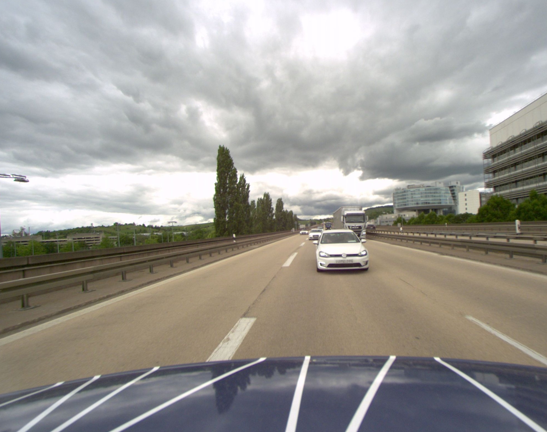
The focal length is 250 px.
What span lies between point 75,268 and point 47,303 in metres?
1.43

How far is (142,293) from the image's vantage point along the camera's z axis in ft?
24.5

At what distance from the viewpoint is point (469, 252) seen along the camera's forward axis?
10.7m

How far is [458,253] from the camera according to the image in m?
11.3

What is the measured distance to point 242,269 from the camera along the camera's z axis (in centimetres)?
1080

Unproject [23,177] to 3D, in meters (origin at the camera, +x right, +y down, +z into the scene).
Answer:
(-19.71, -2.93, 23.56)

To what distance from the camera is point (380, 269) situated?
9105 millimetres

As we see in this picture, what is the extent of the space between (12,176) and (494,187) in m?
93.8

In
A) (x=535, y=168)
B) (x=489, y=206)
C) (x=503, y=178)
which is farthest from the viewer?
(x=503, y=178)

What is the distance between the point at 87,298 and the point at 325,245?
7.66 m

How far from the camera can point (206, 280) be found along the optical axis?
881 cm

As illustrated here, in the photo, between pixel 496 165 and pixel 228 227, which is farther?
pixel 496 165

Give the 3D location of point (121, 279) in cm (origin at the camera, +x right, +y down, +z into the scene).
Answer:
(-520, 227, 957)

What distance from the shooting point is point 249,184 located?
64.1 m

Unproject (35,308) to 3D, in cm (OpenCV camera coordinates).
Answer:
(-528, 211, 639)

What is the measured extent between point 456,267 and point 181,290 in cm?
961

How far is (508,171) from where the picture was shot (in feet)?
190

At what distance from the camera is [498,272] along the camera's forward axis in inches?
285

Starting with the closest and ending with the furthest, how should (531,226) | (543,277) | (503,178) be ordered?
(543,277), (531,226), (503,178)

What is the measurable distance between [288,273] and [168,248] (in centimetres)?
631

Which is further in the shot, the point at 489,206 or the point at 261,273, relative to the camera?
the point at 489,206

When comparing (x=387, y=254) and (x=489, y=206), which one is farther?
(x=489, y=206)

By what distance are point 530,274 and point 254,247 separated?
19.1 m
